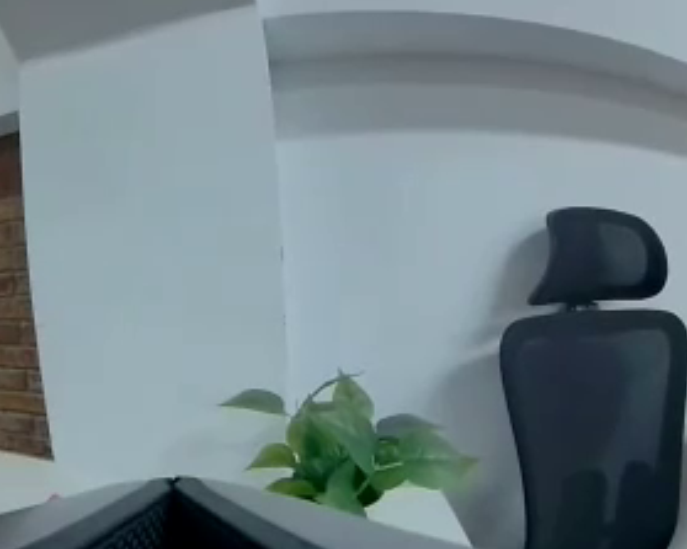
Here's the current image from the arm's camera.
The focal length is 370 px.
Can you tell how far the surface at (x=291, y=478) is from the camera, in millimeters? 400 millimeters, roughly.
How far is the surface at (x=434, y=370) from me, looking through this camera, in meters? Maybe 0.770 meters.
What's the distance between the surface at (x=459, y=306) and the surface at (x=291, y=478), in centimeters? My estimate is 48.9 centimeters.
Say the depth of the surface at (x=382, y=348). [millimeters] Maybe 745 millimeters.
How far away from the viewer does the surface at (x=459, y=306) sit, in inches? 30.2 inches.
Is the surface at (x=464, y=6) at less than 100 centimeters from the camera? Yes
